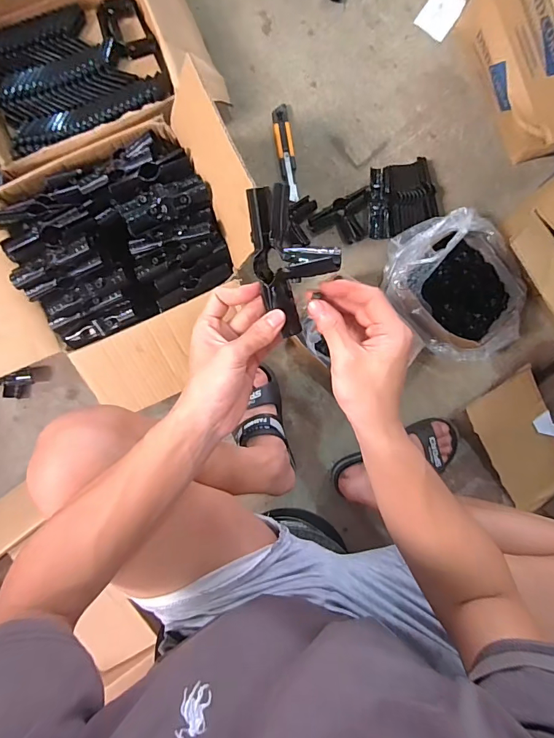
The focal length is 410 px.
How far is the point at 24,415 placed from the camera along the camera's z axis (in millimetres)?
786

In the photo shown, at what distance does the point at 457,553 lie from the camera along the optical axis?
390 mm

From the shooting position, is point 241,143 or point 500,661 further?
point 241,143

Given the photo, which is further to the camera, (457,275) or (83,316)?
(457,275)

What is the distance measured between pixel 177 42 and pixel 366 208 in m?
0.425

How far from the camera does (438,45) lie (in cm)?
80.4

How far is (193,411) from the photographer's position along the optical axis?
1.188 feet

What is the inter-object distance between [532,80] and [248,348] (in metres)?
0.696

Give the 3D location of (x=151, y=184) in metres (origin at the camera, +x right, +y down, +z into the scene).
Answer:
(-0.195, -0.286, 0.631)

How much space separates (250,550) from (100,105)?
790 millimetres

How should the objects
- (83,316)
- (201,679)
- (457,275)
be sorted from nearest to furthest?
1. (201,679)
2. (83,316)
3. (457,275)

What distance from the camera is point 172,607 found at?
1.614 ft

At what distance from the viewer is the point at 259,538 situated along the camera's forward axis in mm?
586

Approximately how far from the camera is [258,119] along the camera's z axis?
79.4cm

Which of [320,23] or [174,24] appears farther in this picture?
[320,23]

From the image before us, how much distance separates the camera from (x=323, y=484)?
2.647 feet

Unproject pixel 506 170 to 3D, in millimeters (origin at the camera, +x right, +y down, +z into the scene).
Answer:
(459, -396, 813)

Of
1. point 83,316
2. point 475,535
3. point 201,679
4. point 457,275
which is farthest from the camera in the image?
point 457,275

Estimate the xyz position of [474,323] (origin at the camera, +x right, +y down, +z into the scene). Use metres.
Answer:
(0.375, -0.086, 0.772)

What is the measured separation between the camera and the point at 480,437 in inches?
29.93

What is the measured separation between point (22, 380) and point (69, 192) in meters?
0.360

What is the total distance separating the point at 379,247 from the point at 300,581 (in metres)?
0.596

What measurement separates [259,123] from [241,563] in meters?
0.780
